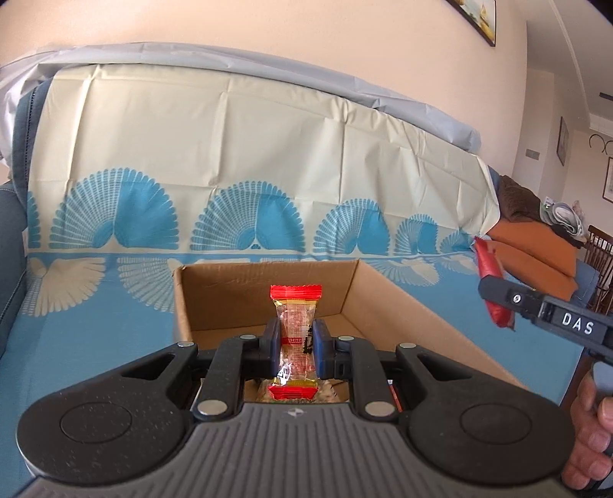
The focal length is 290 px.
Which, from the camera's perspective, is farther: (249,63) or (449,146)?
(449,146)

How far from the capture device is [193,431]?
0.172 feet

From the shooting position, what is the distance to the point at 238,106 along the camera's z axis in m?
0.549

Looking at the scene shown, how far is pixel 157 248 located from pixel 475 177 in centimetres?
124.9

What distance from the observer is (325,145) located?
67.3 cm

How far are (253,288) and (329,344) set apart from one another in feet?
0.914

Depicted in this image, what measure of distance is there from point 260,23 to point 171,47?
0.295 meters

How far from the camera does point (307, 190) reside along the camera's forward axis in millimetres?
680

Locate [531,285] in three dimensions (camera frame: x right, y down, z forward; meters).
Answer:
(0.935, 0.118, 0.848)

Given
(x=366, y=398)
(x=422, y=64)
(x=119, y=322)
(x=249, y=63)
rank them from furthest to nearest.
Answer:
(x=422, y=64) > (x=249, y=63) > (x=119, y=322) > (x=366, y=398)

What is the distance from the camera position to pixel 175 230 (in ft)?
1.722

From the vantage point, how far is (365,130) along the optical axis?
28.55 inches

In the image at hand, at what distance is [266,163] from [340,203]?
223 mm

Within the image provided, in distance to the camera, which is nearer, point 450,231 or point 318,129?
point 318,129

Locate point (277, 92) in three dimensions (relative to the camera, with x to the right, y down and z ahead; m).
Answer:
(-0.047, -0.383, 0.587)

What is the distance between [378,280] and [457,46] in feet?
4.423

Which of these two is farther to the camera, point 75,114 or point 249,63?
point 249,63

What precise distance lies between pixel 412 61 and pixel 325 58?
16.38 inches

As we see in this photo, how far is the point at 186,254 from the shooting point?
0.542 meters

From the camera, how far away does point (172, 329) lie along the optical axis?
1.278 ft

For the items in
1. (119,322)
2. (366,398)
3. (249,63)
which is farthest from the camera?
(249,63)

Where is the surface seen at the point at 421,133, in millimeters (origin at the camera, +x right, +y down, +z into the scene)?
(426, -424, 850)

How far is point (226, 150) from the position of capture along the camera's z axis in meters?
0.556
